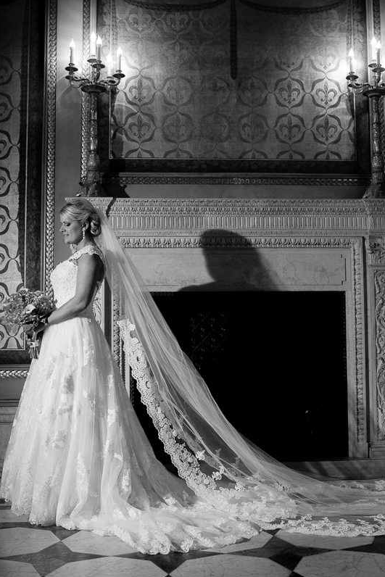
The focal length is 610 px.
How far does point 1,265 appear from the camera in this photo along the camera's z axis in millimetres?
4778

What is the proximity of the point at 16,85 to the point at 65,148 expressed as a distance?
2.17 feet

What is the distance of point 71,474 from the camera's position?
310 cm

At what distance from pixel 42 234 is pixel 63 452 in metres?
2.11

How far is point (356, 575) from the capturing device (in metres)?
2.37

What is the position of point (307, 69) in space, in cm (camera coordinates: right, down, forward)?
(93, -177, 494)

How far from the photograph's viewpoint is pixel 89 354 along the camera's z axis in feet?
10.8

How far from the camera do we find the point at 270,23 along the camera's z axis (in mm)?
4944

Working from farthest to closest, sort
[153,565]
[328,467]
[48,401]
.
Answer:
1. [328,467]
2. [48,401]
3. [153,565]

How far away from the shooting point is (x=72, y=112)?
4807 millimetres

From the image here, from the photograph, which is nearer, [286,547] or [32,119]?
[286,547]

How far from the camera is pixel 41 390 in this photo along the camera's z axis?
3312 millimetres

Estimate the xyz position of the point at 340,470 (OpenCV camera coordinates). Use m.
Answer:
(1.06, 1.30, 4.38)

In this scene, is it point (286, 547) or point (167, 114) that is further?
point (167, 114)

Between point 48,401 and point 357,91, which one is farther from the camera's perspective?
point 357,91

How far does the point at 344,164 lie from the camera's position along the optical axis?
4.90m

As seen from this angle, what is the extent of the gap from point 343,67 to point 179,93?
4.46 feet

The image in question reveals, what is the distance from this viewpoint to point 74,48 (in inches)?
189

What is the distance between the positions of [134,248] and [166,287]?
1.22 ft

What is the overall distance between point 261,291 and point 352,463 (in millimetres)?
1402

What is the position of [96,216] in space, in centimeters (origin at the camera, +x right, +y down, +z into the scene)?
(-54, -41, 347)

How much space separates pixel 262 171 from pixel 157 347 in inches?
80.3

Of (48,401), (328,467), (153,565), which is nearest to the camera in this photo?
(153,565)
